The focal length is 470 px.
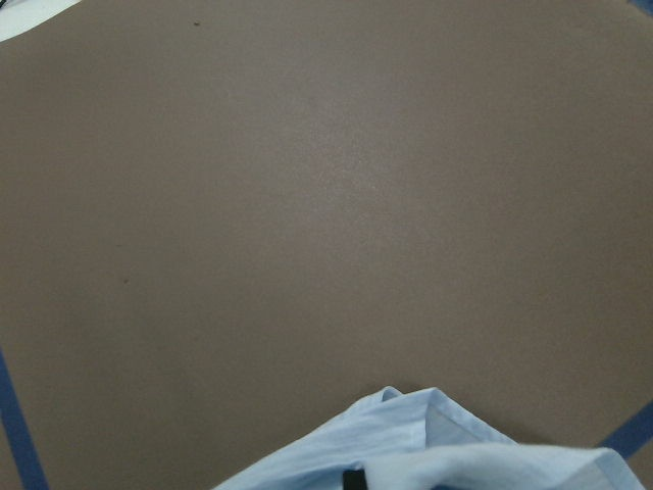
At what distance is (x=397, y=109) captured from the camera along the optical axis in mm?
262

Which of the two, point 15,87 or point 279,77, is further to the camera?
point 15,87

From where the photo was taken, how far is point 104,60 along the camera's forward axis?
30.6 centimetres

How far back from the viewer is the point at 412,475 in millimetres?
168

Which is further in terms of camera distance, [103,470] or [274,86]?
[274,86]

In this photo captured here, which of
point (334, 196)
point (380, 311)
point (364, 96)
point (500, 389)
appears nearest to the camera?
point (500, 389)

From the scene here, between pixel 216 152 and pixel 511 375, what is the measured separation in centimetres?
18.8

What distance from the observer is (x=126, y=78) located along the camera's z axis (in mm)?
298

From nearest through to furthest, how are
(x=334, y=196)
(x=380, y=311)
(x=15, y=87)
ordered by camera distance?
(x=380, y=311), (x=334, y=196), (x=15, y=87)

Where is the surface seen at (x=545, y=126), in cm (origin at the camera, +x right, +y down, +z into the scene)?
(11.3, -6.1, 24.6)

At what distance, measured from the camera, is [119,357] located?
0.226 meters

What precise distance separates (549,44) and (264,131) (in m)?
0.168

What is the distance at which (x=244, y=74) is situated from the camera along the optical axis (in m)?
0.287

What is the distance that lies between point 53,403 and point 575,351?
236mm

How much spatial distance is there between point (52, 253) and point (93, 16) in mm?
177

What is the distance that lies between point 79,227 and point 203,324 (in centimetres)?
9.5

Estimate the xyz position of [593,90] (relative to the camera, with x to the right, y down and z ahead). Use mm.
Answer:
(141, -81, 250)

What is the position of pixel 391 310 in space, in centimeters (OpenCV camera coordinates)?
(2.9, 3.1, 21.7)

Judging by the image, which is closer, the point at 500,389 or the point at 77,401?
the point at 500,389

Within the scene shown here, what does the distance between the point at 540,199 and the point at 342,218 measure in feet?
0.318

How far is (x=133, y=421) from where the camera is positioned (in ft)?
0.698

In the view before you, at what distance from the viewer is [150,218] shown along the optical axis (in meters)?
0.254

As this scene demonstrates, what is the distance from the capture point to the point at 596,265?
0.214m
